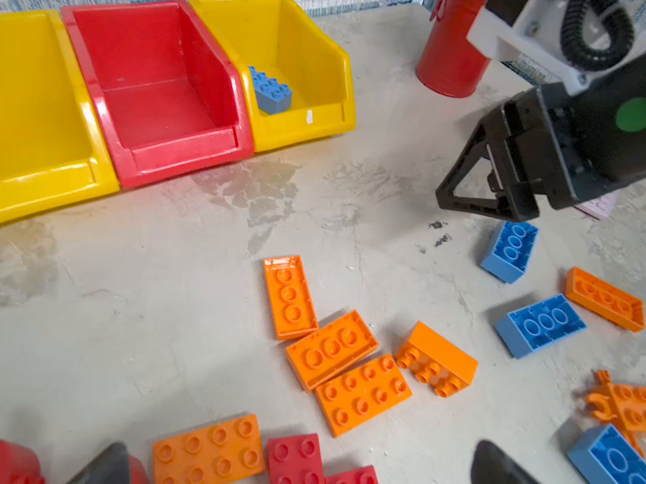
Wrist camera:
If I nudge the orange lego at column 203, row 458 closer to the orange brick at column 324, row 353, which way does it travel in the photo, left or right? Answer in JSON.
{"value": "right"}
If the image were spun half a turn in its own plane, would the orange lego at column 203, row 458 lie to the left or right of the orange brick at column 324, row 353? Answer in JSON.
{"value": "right"}
